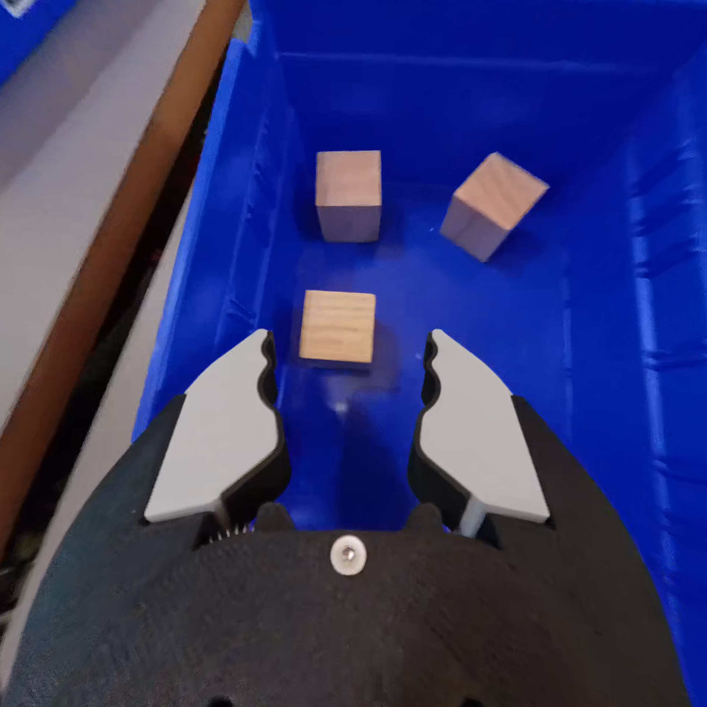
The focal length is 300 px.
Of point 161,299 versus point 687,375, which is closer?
point 687,375

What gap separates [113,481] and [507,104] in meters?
0.238

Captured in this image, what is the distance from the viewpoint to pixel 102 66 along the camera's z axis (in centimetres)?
22.1

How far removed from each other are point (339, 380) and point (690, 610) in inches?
7.14

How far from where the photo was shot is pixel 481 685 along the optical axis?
0.038m

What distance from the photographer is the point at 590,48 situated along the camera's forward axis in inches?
5.46

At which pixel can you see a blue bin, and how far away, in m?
(612, 344), 0.162 m

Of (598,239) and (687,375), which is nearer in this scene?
(687,375)

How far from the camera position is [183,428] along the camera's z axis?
78 millimetres

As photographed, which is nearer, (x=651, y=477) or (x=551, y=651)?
(x=551, y=651)

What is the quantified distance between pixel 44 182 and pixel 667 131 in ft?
1.210

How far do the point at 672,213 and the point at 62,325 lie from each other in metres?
0.338

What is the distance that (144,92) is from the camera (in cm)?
21.4

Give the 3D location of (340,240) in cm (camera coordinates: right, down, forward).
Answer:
(-0.9, -8.1, 21.2)

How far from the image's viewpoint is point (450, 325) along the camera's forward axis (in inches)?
7.85

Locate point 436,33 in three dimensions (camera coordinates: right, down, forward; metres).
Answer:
(0.039, -0.151, 0.140)

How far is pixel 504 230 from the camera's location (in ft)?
0.561

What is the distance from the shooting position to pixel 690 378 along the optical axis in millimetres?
124
